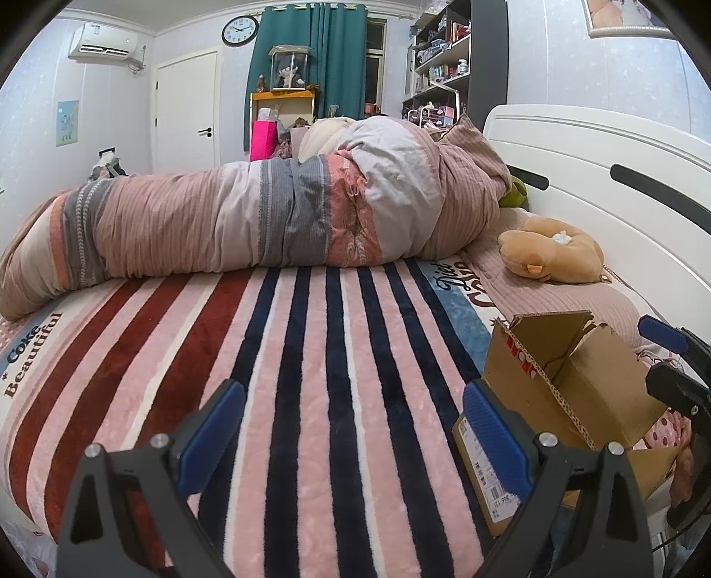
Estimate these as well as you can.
(1) Distance of the rolled striped duvet at (x=265, y=218) from camera < 80 centimetres?
Solution: Yes
(2) Does the surface at (x=507, y=121) sit beyond the 40 centimetres mark from the camera?
Solution: Yes
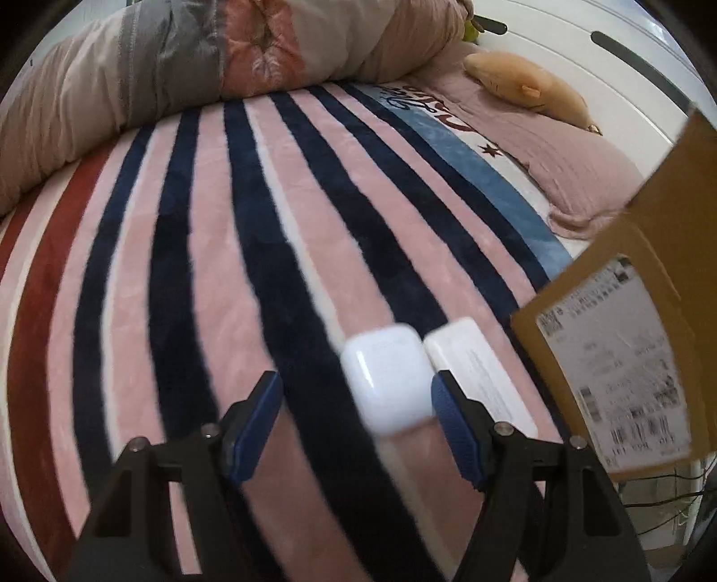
(3) Distance of the striped blanket at (x=202, y=251) from camera < 9 centimetres?
Solution: No
(4) Does the surface at (x=231, y=217) sit beyond the 12 centimetres mark from the camera?
Solution: Yes
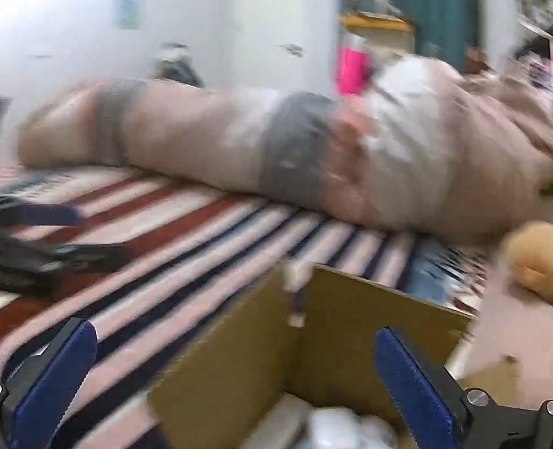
(5) Distance of the surface at (x=167, y=300) from camera < 36 centimetres?
Solution: No
(6) Does the surface at (x=479, y=65) sit beyond the 500 centimetres mark from the camera?
Solution: No
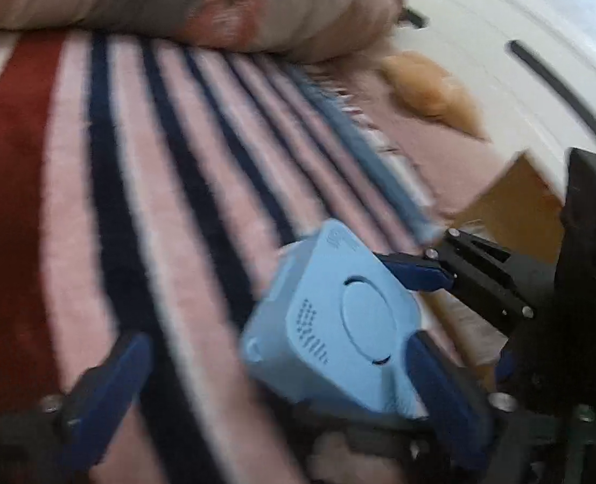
(7) Distance of the cardboard carton at (x=516, y=204) from camera < 60 centimetres?
Solution: Yes
(8) Does the surface at (x=56, y=291) sit beyond the 6 centimetres mark from the camera?
Solution: Yes
